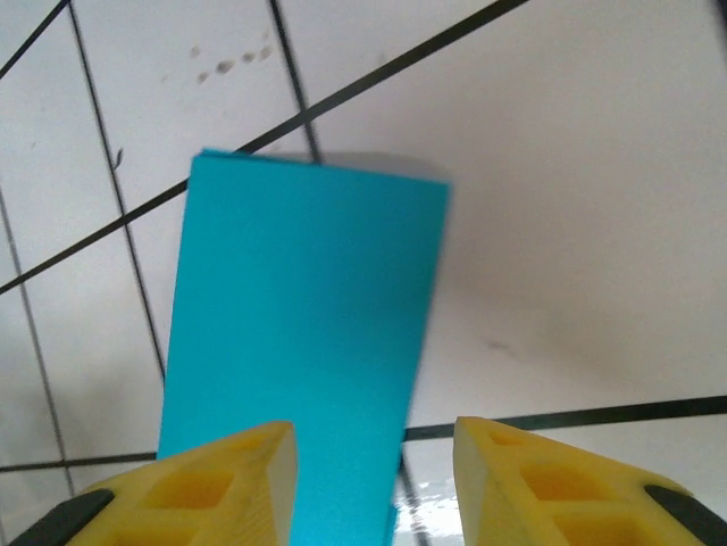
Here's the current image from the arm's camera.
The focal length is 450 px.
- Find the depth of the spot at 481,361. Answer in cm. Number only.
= 12
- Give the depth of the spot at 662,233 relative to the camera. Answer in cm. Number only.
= 10
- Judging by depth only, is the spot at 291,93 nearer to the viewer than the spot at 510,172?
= no
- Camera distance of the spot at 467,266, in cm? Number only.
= 12
